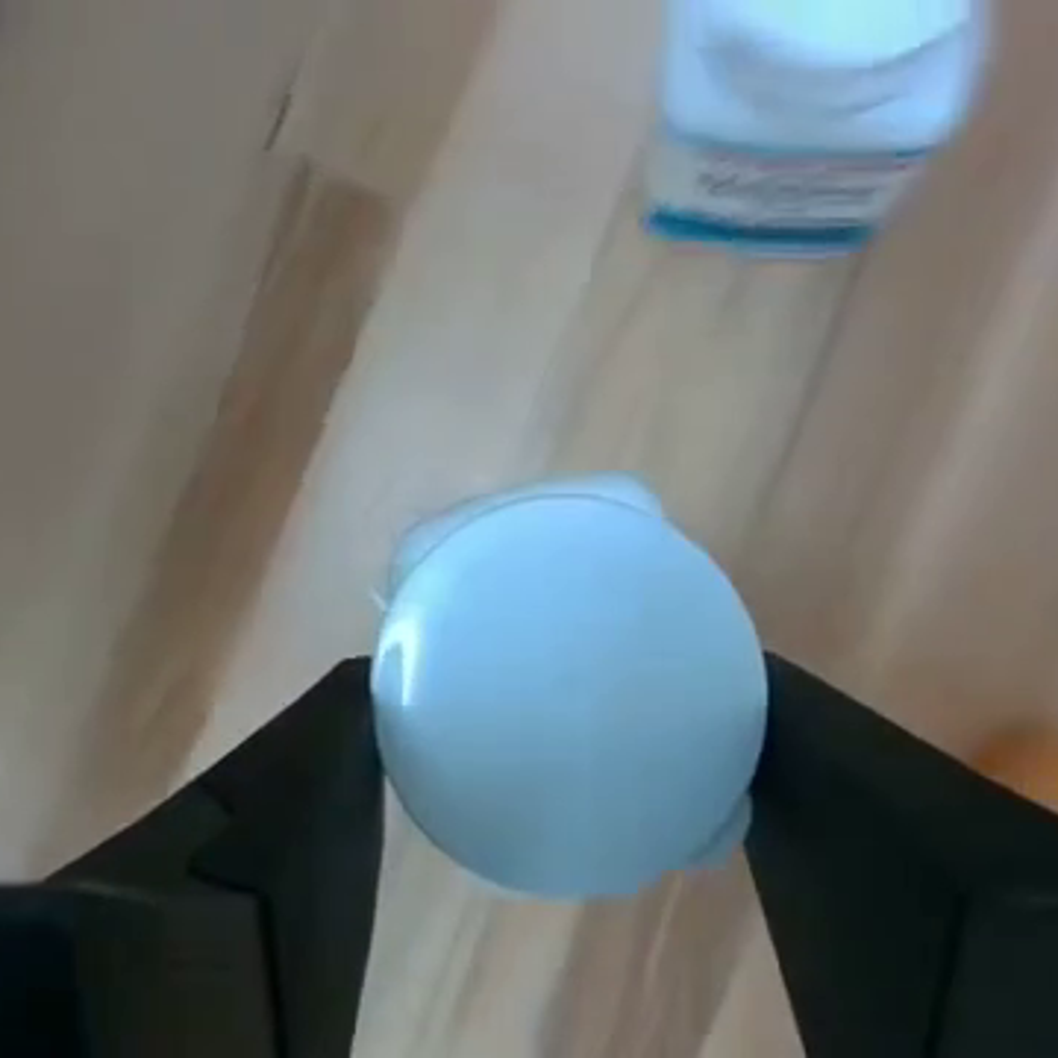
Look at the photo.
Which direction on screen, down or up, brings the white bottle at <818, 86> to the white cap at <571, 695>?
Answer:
down
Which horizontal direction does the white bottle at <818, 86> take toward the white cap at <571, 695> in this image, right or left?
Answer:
left
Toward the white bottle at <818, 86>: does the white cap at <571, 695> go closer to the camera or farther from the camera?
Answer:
farther
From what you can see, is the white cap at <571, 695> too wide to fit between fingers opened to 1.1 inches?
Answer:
yes
